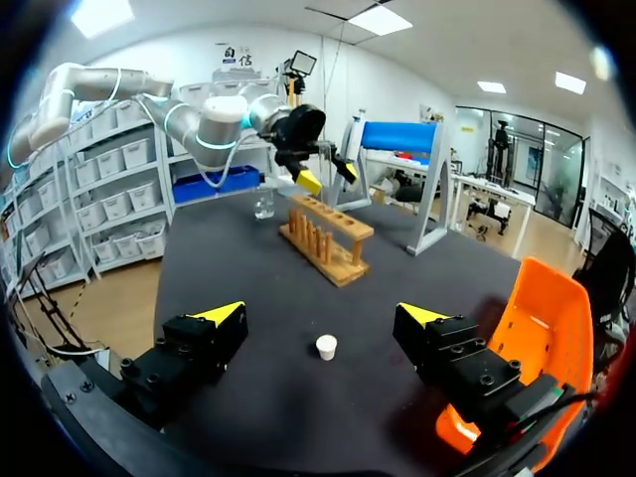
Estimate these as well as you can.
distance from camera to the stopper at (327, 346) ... 7.8 in
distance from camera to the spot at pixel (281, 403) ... 6.1 in
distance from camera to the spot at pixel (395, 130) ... 16.7 in
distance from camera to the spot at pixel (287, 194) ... 30.2 in
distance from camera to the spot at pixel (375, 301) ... 11.5 in
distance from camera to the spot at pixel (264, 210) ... 23.0 in
